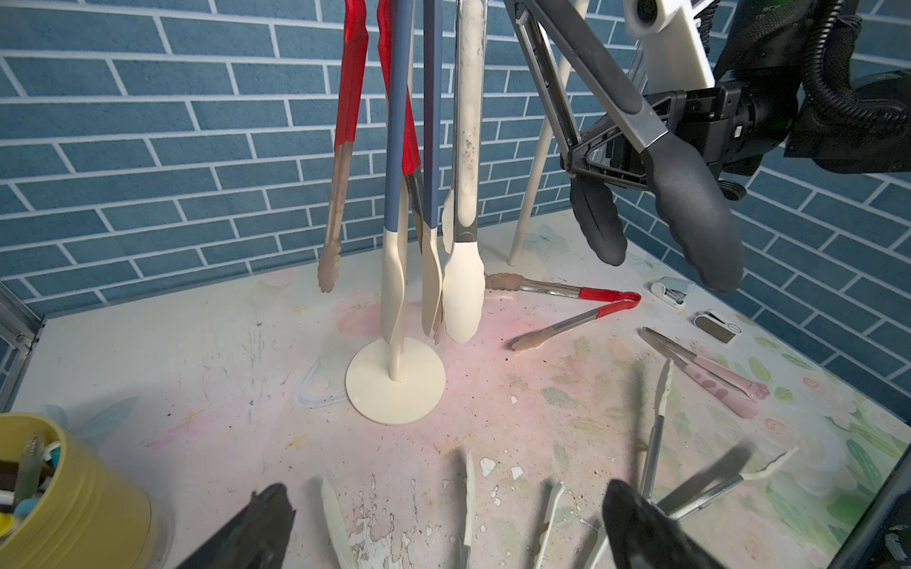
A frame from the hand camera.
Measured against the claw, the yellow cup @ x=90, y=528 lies left.
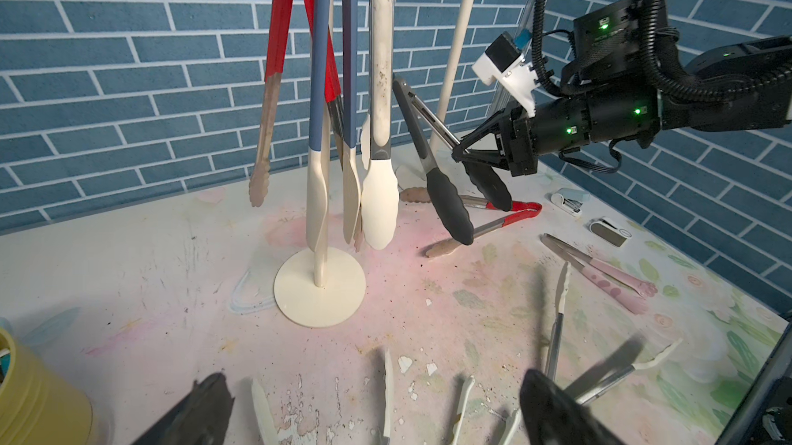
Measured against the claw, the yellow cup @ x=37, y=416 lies left.
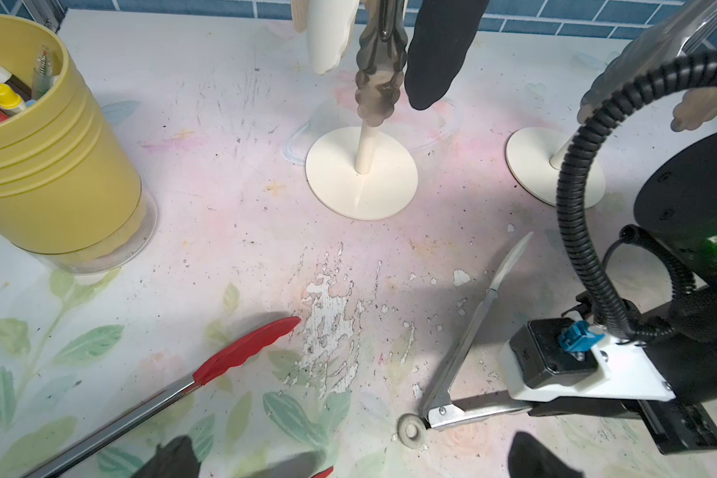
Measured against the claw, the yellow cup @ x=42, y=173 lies left.
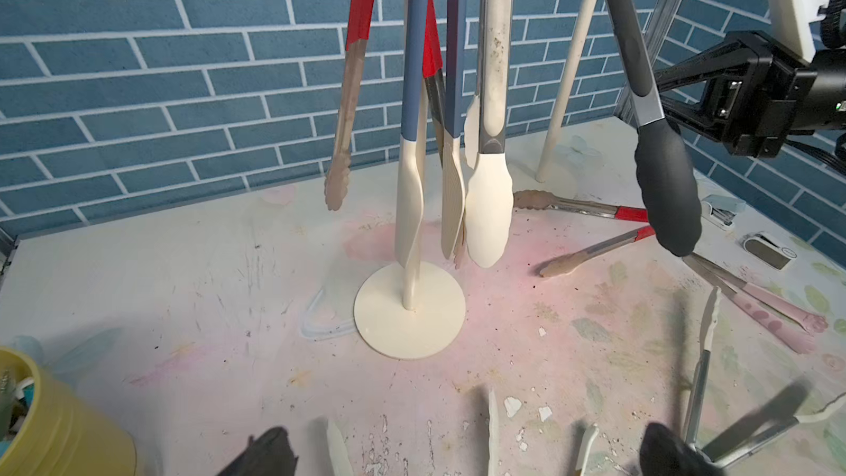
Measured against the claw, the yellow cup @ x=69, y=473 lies left.
